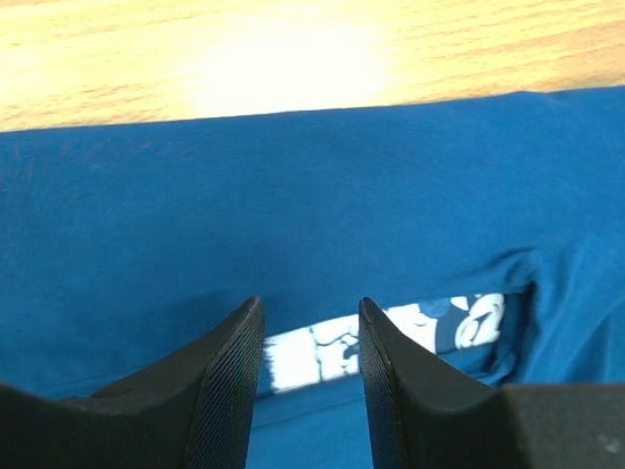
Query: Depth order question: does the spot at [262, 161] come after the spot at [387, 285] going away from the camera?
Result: no
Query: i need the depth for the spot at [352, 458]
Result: 7.7 inches
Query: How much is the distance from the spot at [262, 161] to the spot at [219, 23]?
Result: 1.9 inches
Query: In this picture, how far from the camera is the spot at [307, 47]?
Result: 6.5 inches
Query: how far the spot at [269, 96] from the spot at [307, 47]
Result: 0.9 inches
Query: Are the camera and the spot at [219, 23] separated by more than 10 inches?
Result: no
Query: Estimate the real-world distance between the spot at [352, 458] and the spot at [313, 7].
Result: 7.4 inches
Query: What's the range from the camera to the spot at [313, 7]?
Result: 6.5 inches
